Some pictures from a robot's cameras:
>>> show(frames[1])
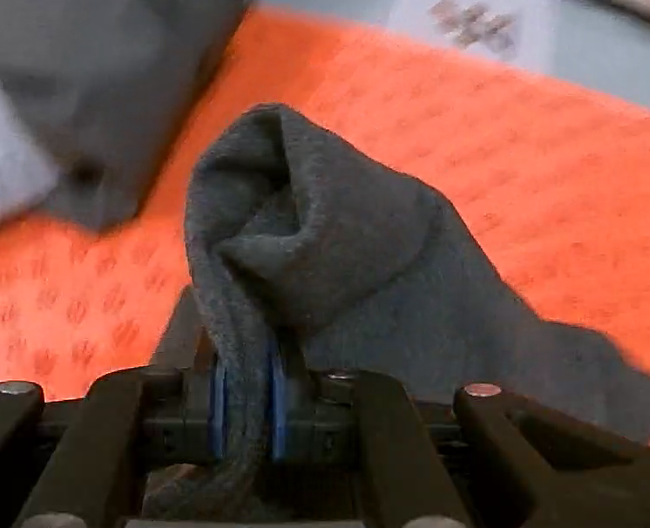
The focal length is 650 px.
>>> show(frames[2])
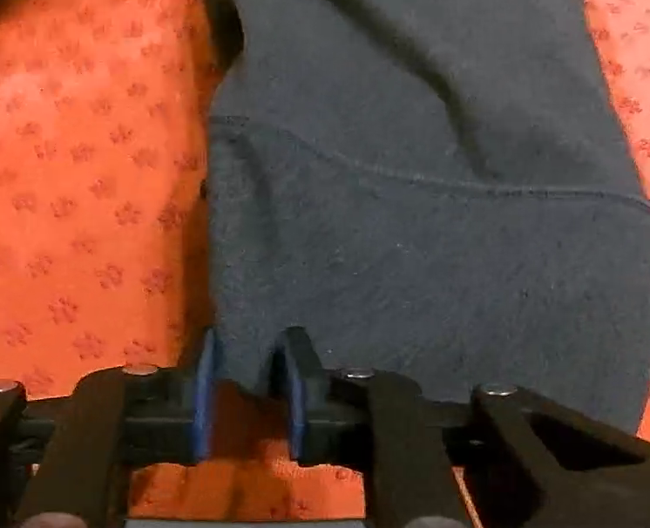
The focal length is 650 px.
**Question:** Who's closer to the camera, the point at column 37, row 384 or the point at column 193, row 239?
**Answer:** That's the point at column 37, row 384.

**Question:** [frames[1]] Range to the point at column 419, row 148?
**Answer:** Its depth is about 33.4 centimetres.

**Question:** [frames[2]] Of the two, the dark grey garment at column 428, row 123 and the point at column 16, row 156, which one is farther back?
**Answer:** Looks like the point at column 16, row 156.

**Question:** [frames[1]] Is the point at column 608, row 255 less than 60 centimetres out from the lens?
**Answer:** yes

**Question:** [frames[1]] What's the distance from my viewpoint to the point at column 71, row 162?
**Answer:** It's 30.3 centimetres away.

